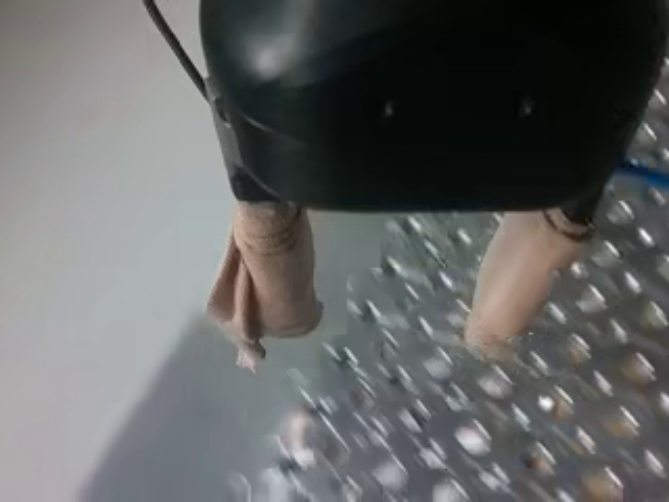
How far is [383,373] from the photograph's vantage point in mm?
214

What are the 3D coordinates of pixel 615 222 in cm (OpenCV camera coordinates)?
(10.3, -1.0, 22.9)

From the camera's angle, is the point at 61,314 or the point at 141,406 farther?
the point at 61,314

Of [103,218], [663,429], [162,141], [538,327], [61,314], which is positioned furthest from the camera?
[162,141]

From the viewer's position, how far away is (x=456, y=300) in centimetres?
22.4

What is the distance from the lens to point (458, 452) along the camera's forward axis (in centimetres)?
19.6

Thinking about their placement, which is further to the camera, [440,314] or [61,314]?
[61,314]

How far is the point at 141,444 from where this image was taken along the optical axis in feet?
0.711

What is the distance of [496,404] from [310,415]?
6.1 centimetres

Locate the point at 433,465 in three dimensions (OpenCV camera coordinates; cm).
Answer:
(3.1, 6.7, 19.5)

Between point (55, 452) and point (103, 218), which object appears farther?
point (103, 218)

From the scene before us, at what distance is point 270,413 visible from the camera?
0.214 meters

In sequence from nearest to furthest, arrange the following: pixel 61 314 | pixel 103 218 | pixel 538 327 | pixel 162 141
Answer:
pixel 538 327, pixel 61 314, pixel 103 218, pixel 162 141

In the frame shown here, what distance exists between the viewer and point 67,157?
0.988 feet

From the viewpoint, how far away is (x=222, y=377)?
22.4cm

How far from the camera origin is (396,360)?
8.51 inches

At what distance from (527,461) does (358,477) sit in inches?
2.06

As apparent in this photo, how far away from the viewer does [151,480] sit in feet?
0.687

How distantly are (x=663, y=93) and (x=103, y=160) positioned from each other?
244mm

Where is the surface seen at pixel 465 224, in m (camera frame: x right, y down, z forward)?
(0.050, -0.010, 0.241)

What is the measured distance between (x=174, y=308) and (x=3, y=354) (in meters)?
0.067

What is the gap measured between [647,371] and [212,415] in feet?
0.472

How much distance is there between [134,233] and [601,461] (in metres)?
0.196
